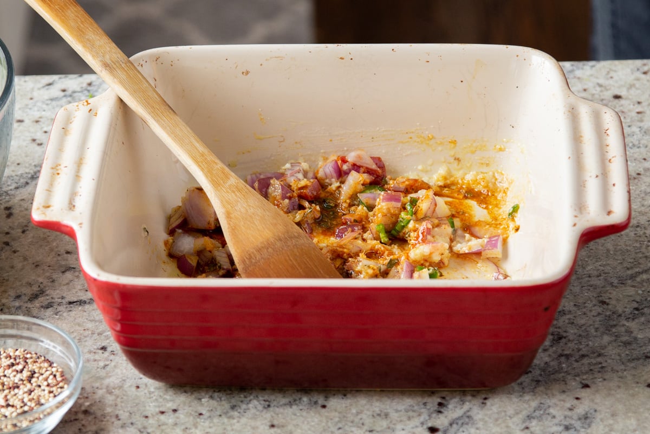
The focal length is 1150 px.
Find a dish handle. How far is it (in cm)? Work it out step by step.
Location: (600, 173)
Endpoints: (597, 104), (602, 235)
Span in pixels = √((602 - 597)² + (235 - 104)²) = 131 px
Actual span ≈ 5.8 cm
Distance = focal length · actual span / span in pixels = 1150 · 5.8 / 131 = 50.9 cm
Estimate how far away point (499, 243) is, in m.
0.578
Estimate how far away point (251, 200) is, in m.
0.543
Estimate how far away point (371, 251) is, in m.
0.579
